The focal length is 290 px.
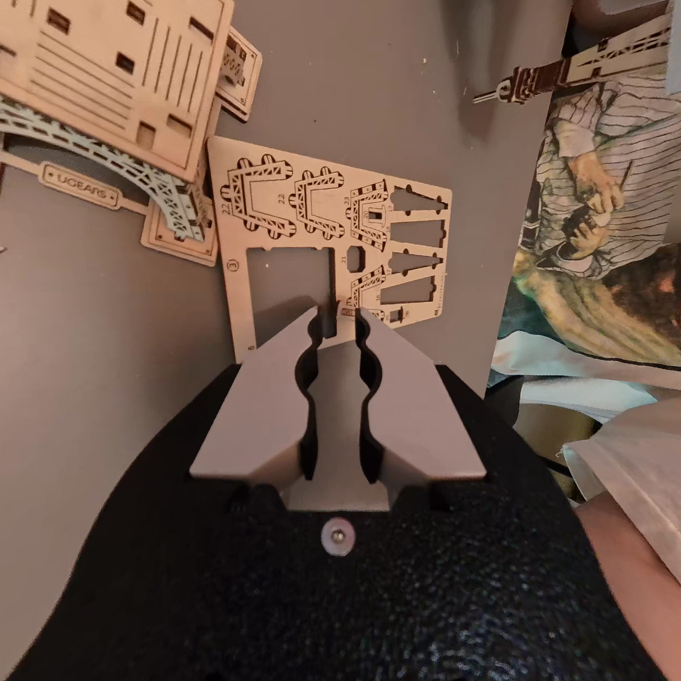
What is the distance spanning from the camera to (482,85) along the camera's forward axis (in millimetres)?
203

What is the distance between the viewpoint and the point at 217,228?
0.11 metres

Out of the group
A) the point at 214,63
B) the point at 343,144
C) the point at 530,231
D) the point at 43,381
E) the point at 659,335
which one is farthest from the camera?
the point at 530,231

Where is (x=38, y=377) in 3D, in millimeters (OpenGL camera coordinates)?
(-101, -12, -95)

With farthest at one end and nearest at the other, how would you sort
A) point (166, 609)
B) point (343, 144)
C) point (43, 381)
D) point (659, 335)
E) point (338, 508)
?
point (659, 335)
point (338, 508)
point (343, 144)
point (43, 381)
point (166, 609)

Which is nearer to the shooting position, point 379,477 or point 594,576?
point 594,576

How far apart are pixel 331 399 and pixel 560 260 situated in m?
0.31

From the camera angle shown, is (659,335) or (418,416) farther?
(659,335)

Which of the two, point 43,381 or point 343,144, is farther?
point 343,144

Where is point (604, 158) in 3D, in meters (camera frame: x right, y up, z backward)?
(0.273, 0.188, -0.294)

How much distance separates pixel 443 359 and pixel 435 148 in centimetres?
15.9

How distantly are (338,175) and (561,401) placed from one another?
2.059 feet

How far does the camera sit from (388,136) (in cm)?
16.2

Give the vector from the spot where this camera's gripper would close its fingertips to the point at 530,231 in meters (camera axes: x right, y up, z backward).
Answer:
(0.215, 0.109, -0.171)

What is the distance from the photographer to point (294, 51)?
0.400 ft

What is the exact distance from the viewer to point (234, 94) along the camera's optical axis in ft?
0.35

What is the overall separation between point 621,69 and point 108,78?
190mm

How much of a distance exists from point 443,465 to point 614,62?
18.5 cm

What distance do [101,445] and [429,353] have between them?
0.691 ft

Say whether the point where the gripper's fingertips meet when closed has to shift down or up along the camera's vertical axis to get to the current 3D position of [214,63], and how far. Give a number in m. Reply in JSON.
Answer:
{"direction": "up", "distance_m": 0.059}

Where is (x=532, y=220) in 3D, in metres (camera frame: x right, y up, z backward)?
(0.216, 0.135, -0.321)

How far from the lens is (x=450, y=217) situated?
0.21 m

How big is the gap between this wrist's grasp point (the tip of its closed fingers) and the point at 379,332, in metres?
0.04

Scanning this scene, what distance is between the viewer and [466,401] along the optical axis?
0.271 feet

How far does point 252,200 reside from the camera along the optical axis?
0.384 ft

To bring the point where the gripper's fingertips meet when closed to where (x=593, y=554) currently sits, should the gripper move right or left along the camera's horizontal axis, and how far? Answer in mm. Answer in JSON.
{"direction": "right", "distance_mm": 46}

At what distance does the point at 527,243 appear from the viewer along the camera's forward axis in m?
0.33
